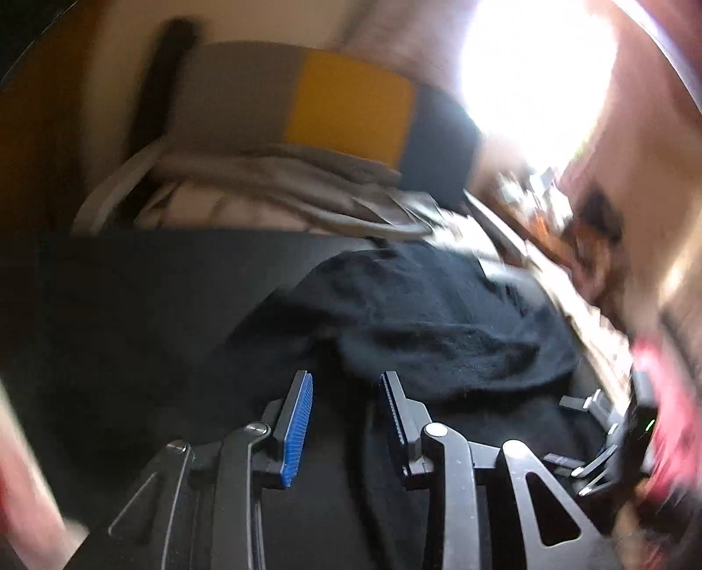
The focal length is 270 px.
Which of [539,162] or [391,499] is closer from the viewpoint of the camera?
[391,499]

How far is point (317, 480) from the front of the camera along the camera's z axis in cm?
14.3

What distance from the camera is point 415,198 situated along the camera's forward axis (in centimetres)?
77.5

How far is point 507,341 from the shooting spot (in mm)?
305

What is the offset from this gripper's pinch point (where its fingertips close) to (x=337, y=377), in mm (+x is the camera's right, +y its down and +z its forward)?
(-7, 24, 71)

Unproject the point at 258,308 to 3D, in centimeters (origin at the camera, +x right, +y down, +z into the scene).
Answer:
(-7.9, 0.6, 23.1)

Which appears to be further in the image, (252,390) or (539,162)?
(539,162)

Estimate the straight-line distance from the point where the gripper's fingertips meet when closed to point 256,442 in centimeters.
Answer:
6.9

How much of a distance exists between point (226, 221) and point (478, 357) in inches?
18.61

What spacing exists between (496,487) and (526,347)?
0.331 metres

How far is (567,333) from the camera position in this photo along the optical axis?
40.0 centimetres

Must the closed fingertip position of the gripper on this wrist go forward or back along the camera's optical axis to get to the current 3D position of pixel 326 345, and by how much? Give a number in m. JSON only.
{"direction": "forward", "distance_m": 0.087}

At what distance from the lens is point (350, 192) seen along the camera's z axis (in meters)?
0.671

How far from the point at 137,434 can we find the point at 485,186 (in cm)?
163.0

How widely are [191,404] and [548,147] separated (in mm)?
1894

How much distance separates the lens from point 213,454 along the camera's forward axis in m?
0.065

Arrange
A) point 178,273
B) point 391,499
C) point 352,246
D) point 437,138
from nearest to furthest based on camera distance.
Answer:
point 391,499 → point 178,273 → point 352,246 → point 437,138

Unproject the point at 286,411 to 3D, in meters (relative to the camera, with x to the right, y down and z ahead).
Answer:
(-0.020, 0.036, 0.082)

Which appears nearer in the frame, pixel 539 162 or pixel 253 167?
pixel 253 167

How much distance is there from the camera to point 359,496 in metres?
0.140

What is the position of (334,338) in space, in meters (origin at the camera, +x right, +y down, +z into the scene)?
(-0.010, 0.030, 0.220)

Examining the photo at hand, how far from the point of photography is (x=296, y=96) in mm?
597

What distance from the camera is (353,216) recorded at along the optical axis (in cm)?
63.0

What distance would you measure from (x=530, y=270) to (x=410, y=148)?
0.546 meters

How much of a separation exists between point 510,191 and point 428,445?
1521 millimetres

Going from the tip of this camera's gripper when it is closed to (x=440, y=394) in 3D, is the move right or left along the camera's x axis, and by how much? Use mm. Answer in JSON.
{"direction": "right", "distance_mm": 83}

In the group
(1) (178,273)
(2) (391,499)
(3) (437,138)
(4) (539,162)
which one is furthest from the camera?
(4) (539,162)
